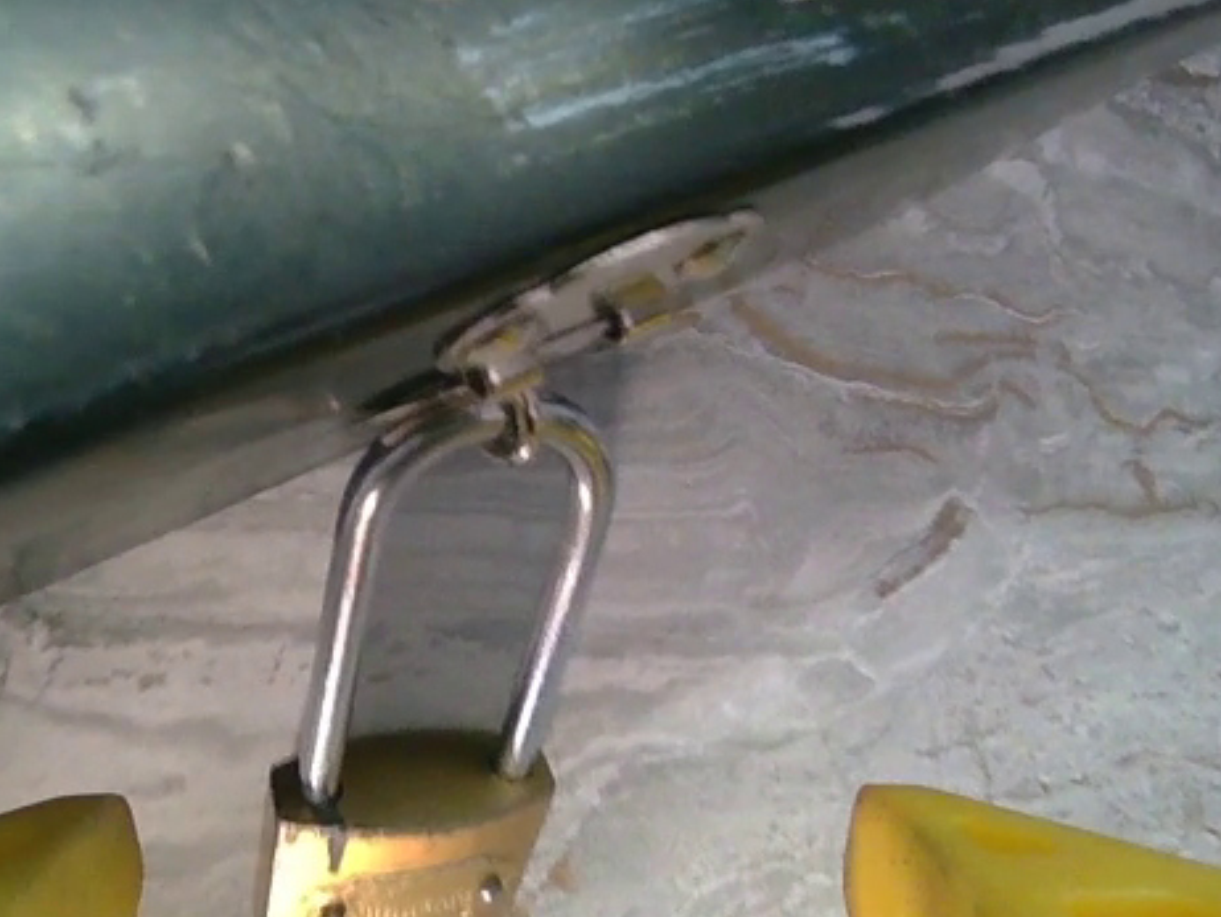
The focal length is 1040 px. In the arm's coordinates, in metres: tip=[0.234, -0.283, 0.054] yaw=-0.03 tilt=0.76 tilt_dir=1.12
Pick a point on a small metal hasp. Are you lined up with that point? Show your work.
Small metal hasp: pixel (606, 286)
Spot straight below the gripper: (440, 832)
Gap right in the image ≈ -0.009 m (as if seen from straight overhead; perspective puts the point's pixel right of the landing spot)
Gap up in the image ≈ 0.036 m
Image right, in the arm's axes = (cos(yaw), sin(yaw)) = (cos(-0.03), sin(-0.03)) = (1.000, -0.030)
Image up, in the arm's axes = (-sin(yaw), cos(yaw)) = (0.030, 1.000)
Move = gap right × image right + gap up × image up = -0.009 × (1.000, -0.030) + 0.036 × (0.030, 1.000) = (-0.008, 0.036) m
New position = tip + move = (0.234, -0.283) + (-0.008, 0.036) = (0.226, -0.247) m
Distance to move = √((-0.008)² + 0.036²) = 0.037 m
Lined up (within 0.02 m)? 0.037 ≥ 0.02, so no
